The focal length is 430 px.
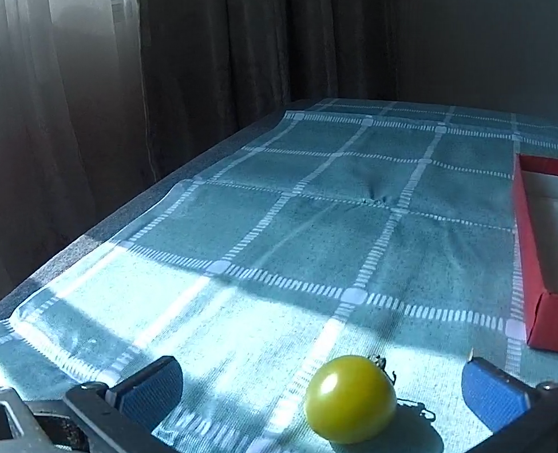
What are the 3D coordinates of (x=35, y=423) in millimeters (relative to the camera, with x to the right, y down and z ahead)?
(-54, 41, 75)

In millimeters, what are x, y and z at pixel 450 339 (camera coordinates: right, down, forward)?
(84, 55, 193)

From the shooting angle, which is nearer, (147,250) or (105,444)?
(105,444)

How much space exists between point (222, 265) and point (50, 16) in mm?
579

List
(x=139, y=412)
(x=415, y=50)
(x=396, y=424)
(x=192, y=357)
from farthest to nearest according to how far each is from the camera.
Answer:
(x=415, y=50) → (x=192, y=357) → (x=396, y=424) → (x=139, y=412)

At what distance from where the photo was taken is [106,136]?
708 mm

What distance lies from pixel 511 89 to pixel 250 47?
29.96 inches

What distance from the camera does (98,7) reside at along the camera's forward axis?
63.2 centimetres

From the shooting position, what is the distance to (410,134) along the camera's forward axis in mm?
472

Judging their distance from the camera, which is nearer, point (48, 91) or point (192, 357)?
point (192, 357)

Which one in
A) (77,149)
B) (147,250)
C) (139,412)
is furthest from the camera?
(77,149)

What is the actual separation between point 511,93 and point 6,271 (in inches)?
50.99

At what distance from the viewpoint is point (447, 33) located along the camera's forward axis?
110.1cm

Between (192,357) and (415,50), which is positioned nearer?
(192,357)

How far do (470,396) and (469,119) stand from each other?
0.489 m

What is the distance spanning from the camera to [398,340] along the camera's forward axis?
0.201 meters

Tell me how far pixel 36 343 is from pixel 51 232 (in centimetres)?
51.9

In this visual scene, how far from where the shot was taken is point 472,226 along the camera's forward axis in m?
0.283

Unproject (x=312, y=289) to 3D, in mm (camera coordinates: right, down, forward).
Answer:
(19, 37, 245)

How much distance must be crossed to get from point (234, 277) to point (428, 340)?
12.4 centimetres

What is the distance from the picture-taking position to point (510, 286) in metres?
0.221

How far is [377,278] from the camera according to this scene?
0.246 metres

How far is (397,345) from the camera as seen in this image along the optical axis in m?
0.198
